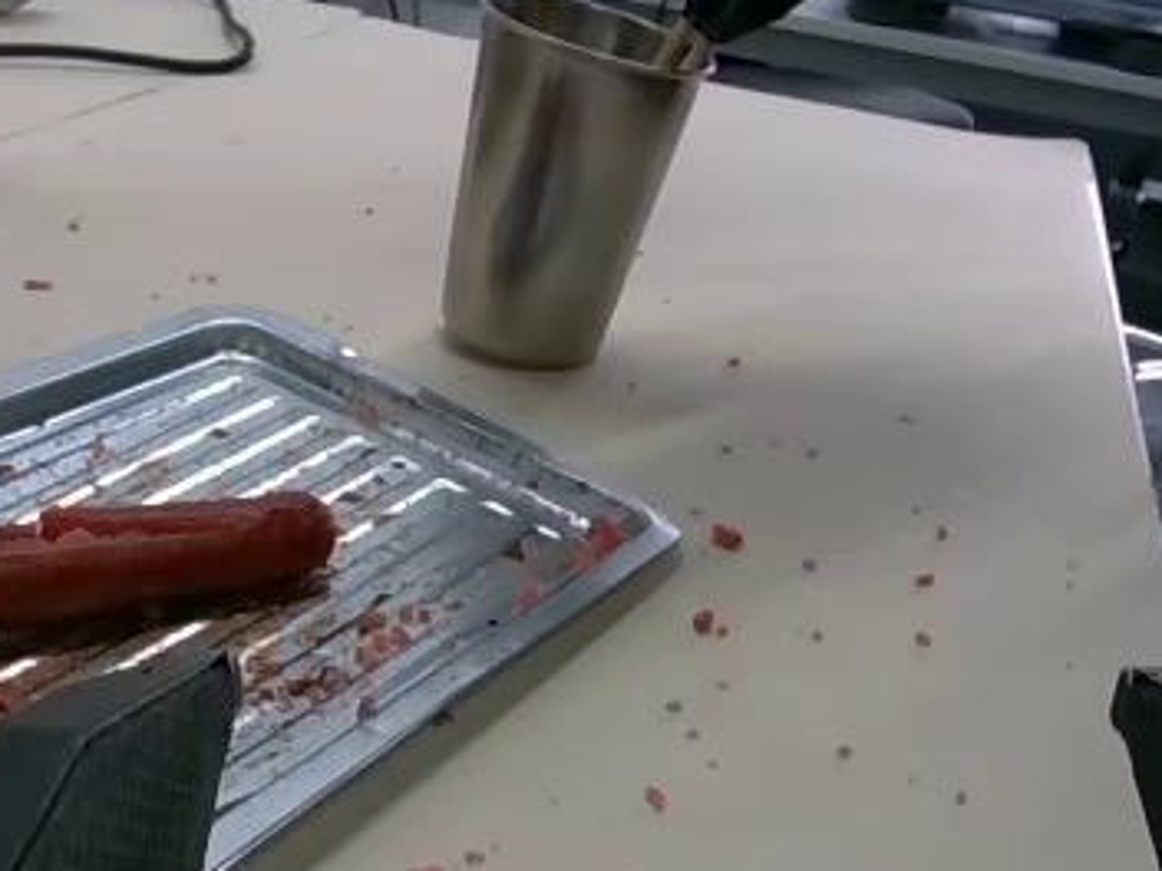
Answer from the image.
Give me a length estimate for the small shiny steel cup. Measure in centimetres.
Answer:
10.1cm
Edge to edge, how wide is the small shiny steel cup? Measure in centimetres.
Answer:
5.4cm
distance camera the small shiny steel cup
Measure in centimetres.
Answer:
33.9cm
